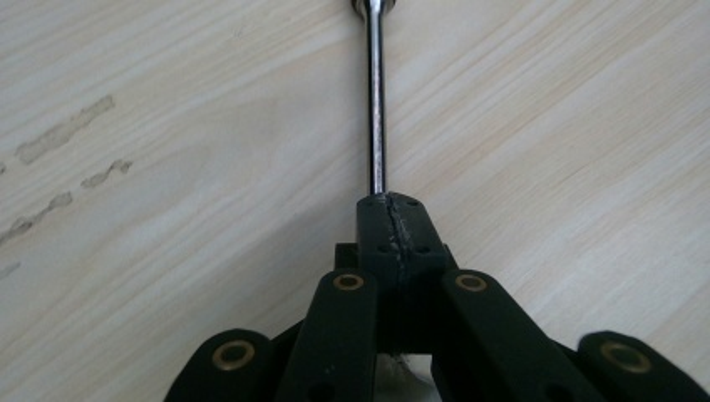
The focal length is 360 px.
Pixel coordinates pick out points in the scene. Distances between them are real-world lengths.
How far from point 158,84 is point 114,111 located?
19 mm

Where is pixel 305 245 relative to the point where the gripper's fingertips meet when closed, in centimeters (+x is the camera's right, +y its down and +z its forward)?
(-2.7, 0.8, 1.5)

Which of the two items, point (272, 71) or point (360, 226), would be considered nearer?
point (360, 226)

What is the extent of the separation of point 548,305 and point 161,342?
0.133 metres

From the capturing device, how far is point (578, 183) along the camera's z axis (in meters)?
0.136

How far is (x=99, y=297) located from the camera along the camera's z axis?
12.4 cm

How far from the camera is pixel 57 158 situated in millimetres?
134

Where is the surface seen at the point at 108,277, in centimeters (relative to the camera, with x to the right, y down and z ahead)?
(-8.6, 2.6, 12.5)

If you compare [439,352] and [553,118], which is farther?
[553,118]

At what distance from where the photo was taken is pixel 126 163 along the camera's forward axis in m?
0.134

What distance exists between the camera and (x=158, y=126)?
0.449ft

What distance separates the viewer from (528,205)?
0.134 m

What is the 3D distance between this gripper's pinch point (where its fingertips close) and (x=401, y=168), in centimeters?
3.1

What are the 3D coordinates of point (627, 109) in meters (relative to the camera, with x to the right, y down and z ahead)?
(0.107, -0.036, 0.142)

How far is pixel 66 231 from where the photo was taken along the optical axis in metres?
0.128

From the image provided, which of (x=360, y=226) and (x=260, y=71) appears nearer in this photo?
(x=360, y=226)

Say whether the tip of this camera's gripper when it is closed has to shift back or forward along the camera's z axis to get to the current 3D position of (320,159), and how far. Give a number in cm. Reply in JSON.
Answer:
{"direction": "forward", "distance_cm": 2.2}

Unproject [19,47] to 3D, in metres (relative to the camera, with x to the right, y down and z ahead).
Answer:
(-0.133, -0.061, 0.143)

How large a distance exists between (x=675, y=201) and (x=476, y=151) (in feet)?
0.250

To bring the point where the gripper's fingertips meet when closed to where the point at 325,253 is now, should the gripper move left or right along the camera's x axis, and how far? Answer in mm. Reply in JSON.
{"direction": "left", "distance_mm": 20}

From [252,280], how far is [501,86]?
0.120 meters

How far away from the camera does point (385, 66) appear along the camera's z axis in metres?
0.144

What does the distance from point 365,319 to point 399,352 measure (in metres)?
0.025

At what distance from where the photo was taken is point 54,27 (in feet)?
0.476

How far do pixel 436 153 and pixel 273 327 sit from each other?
0.085m
